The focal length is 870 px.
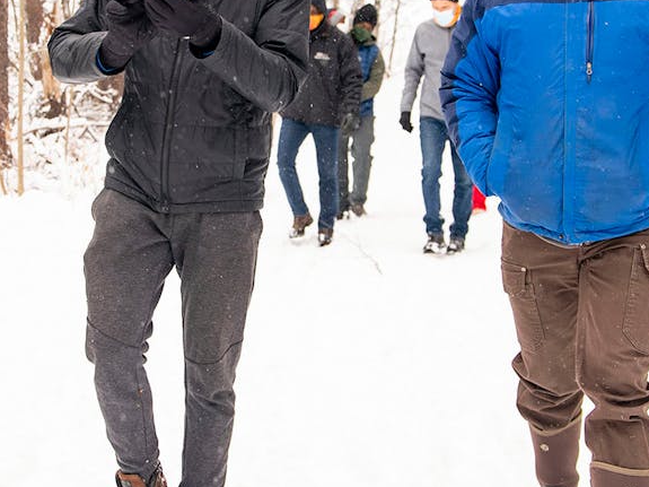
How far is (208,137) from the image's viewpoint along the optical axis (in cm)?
263

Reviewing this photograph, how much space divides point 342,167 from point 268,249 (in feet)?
5.11

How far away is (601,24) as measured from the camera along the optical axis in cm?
267

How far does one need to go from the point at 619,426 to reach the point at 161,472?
1392 millimetres

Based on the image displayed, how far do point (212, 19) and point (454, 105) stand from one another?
0.95 m

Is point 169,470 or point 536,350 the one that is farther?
point 169,470

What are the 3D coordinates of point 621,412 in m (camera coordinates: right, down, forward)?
(0.80, 0.46, 2.73)

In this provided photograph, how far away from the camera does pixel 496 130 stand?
2.91 meters

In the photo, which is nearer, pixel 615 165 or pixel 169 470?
pixel 615 165

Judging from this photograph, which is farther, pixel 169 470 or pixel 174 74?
pixel 169 470

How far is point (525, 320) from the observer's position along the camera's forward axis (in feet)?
9.81

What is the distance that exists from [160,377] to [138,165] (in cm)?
221

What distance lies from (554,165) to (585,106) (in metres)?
0.19

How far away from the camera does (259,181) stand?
109 inches

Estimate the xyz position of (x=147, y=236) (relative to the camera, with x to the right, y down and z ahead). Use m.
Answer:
(-0.56, -0.02, 2.70)

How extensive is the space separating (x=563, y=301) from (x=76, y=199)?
6.63m

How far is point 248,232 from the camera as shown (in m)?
2.75

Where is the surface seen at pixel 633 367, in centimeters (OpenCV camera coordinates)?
(84, 33, 272)

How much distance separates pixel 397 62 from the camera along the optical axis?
3443 centimetres

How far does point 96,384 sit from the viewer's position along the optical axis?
2.75 metres

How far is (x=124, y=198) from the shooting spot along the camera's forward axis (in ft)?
8.87
